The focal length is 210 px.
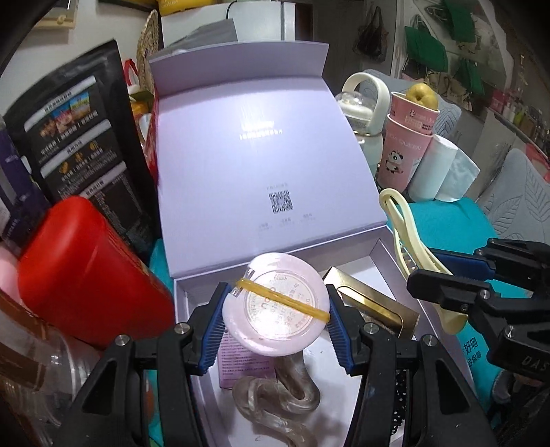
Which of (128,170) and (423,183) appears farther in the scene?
(423,183)

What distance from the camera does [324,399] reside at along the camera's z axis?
0.143m

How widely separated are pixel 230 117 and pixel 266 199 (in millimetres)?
103

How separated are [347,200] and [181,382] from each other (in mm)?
199

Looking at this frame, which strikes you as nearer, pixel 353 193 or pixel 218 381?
pixel 218 381

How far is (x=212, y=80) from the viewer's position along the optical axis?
206 mm

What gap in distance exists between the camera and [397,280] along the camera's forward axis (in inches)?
7.84

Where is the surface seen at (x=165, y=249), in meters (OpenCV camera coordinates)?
(-0.096, 0.015, 0.169)

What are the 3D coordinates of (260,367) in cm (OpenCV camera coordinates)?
(-1.1, 11.6, 15.5)

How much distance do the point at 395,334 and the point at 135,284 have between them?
21.7 centimetres

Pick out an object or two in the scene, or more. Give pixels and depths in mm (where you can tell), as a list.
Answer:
- gold case (371, 306): 160 mm
- lilac carton (241, 358): 160 mm
- red canister (86, 275)
- open lilac box (261, 165): 194 mm
- round pink compact (273, 304): 96 mm
- black pouch (79, 130)

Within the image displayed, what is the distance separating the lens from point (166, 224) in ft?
0.567

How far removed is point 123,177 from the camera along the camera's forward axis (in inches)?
6.76

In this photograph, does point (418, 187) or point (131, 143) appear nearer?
point (131, 143)

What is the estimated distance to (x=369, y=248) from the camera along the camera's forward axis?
230 mm

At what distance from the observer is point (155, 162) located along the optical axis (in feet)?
0.587

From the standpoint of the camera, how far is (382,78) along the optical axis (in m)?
0.525

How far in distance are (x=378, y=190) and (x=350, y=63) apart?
2.443 metres
